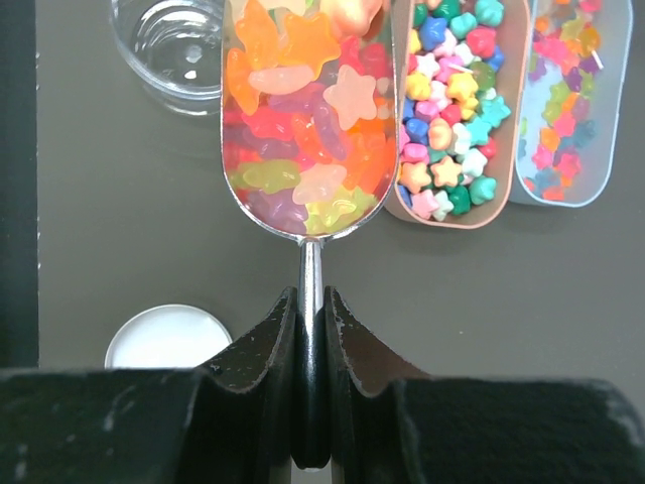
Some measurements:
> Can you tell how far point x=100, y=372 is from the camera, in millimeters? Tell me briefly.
35 mm, roughly.
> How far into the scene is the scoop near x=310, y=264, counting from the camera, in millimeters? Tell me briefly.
Close to 113 mm.
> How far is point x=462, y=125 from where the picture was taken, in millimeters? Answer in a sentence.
It's roughly 301 mm from the lens.
